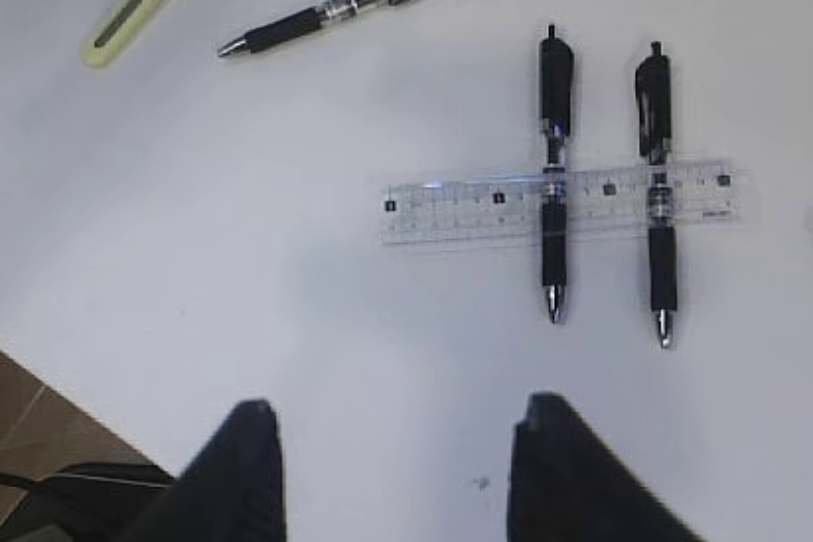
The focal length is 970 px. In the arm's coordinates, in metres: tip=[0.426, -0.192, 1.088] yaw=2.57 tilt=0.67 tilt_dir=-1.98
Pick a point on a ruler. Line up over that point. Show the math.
Ruler: pixel (454, 207)
Spot straight below the gripper: (466, 441)
Gap right in the picture ≈ -0.003 m
Gap up in the picture ≈ 0.105 m
Picture right, in the arm's axes = (cos(yaw), sin(yaw)) = (cos(2.57), sin(2.57)) = (-0.841, 0.541)
Picture up, in the arm's axes = (-sin(yaw), cos(yaw)) = (-0.541, -0.841)
Move = gap right · picture right + gap up · picture up = -0.003 · (-0.841, 0.541) + 0.105 · (-0.541, -0.841) = (-0.054, -0.090) m
New position = tip + move = (0.426, -0.192) + (-0.054, -0.090) = (0.372, -0.282) m
Distance to move = √((-0.054)² + (-0.090)²) = 0.105 m
Lined up already (within 0.02 m)? 0.105 ≥ 0.02, so no
